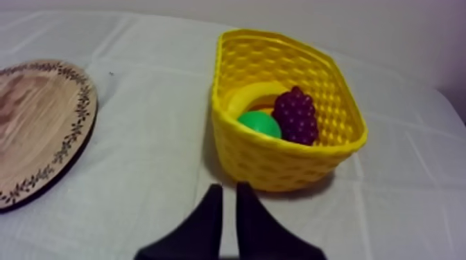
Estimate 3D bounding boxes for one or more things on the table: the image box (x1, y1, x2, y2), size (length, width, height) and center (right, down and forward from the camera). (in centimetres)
1. yellow plastic basket: [212, 30, 368, 192], [22.2, 18.0, 10.5], [6.0, -2.7, 34.5] cm

